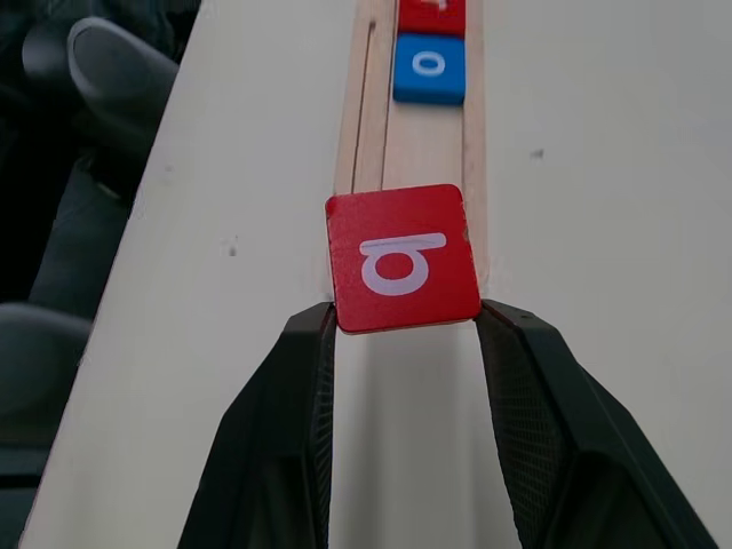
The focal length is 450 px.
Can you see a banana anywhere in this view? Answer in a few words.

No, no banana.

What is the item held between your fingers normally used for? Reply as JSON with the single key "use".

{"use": "spelling words in games or learning activities"}

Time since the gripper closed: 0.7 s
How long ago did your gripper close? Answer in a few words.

0.7 s ago

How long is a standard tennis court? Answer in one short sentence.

A standard tennis court is about 23.8 metres long.

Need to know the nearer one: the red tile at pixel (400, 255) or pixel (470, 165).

The red tile at pixel (400, 255).

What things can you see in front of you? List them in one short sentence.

I can see two red tiles, a blue tile, a wooden rack and a white surface.

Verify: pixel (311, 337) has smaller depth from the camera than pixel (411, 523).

Yes.

